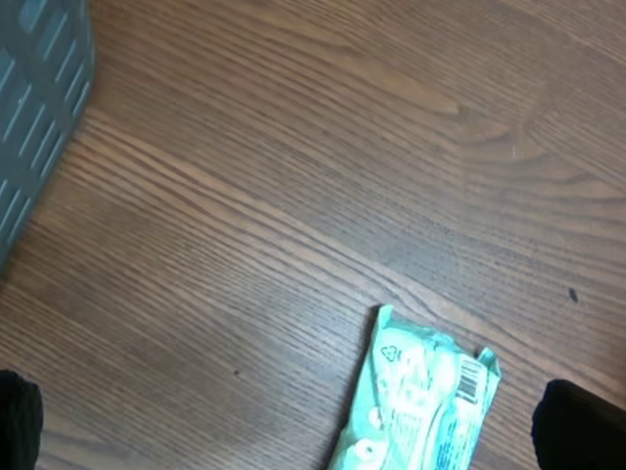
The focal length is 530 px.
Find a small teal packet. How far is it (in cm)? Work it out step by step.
Pixel: (425, 394)
Endpoints: (352, 405), (475, 446)
Size in pixels = sqrt((475 - 352)^2 + (446 - 405)^2) = 130 px
Real size ≈ 7.1 cm
Distance = focal length * real size / size in pixels = 530 * 7.1 / 130 = 28.9 cm
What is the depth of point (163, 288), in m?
0.311
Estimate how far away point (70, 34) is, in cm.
23.2
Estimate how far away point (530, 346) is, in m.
0.329
